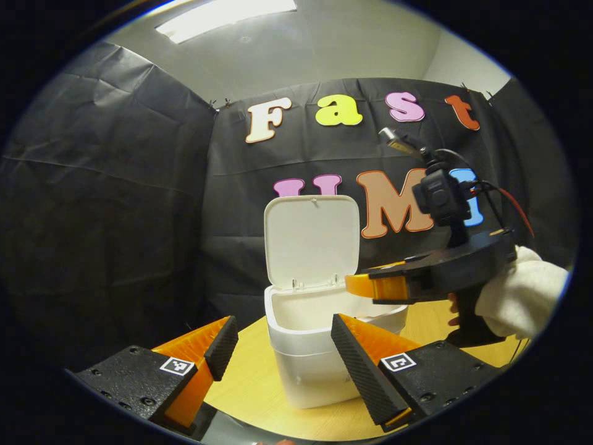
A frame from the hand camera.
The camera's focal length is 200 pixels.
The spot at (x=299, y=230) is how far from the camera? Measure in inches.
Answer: About 13.7 inches
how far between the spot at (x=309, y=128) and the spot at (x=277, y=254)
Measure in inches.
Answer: About 29.1 inches
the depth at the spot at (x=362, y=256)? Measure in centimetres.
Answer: About 76.5 centimetres
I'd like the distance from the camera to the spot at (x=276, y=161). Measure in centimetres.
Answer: About 86.3 centimetres
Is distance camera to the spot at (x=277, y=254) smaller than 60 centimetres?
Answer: Yes
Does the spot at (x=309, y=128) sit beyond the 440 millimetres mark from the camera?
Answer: Yes
